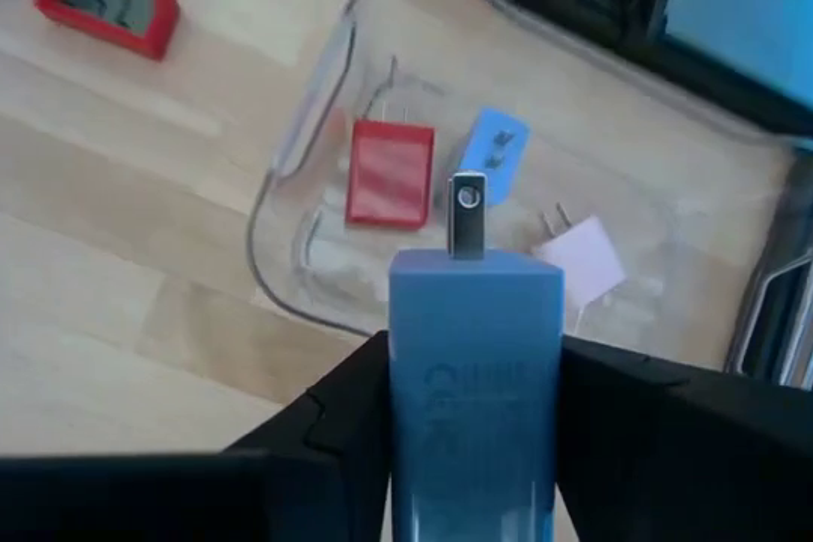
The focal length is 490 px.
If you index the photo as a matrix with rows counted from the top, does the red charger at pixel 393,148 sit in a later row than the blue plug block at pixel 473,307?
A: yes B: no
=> B
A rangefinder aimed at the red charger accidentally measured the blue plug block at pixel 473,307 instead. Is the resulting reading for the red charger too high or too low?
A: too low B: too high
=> A
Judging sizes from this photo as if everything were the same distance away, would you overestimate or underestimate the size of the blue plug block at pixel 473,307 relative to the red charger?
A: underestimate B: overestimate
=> B
